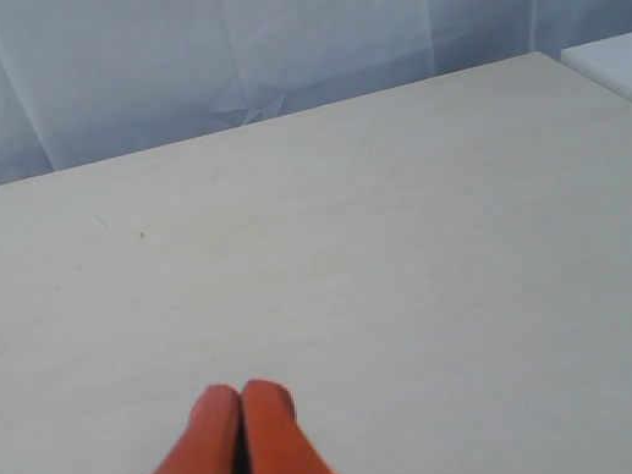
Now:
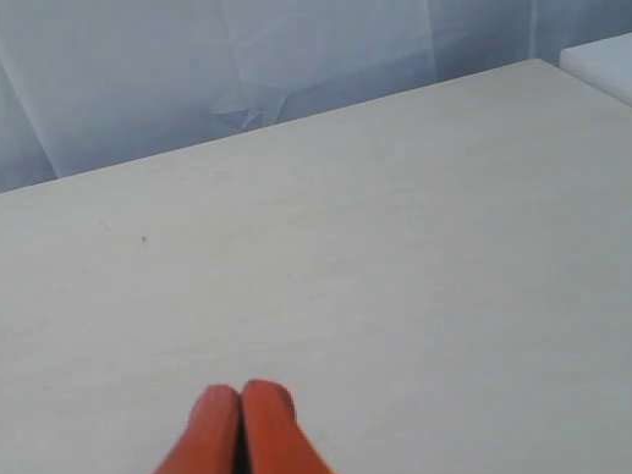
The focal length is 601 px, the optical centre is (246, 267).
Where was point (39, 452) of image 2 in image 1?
[37, 451]
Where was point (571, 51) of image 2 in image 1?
[571, 51]
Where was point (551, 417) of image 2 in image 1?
[551, 418]
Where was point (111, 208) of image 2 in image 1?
[110, 205]
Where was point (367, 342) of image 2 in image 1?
[366, 342]
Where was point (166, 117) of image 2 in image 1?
[165, 114]
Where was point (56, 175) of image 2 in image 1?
[55, 172]
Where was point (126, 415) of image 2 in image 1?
[124, 415]
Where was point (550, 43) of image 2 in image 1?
[550, 43]
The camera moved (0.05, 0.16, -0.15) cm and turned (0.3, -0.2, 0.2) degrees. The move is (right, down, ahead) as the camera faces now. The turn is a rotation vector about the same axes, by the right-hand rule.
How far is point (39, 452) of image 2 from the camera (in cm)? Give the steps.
Match in image 1: (37, 451)
Lens distortion: small
With the camera's turn undone = (37, 451) rotated by (-0.3, 0.2, -0.2) degrees = (40, 455)
Shift in y = 455 - 452 = 3 px, too small to triangulate
Estimated depth ~ 35.0 cm
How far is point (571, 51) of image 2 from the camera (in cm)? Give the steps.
Match in image 1: (571, 51)
Lens distortion: small
With the camera's turn undone = (571, 51) rotated by (-0.3, 0.2, -0.2) degrees = (572, 53)
Shift in y = 53 - 51 = 2 px, too small to triangulate
Estimated depth ~ 63.0 cm
